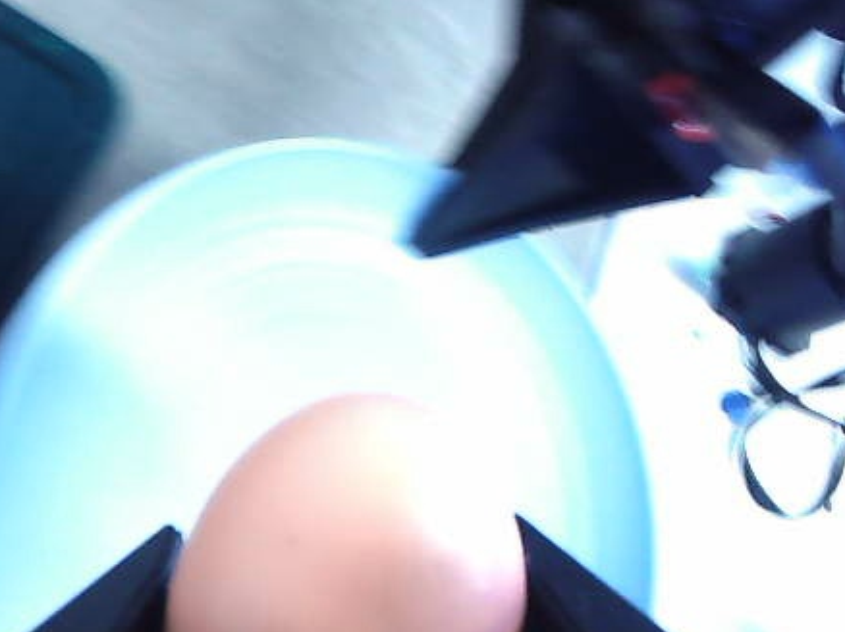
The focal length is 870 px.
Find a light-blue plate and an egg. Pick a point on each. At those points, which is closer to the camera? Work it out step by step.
Light-blue plate: at (245, 289), depth ≈ 25.6 cm
Egg: at (350, 594), depth ≈ 9.1 cm
Comparison: 9.1 < 25.6
Closer: egg
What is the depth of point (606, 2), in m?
0.223
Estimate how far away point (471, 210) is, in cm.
23.8
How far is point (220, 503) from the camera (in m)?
0.105
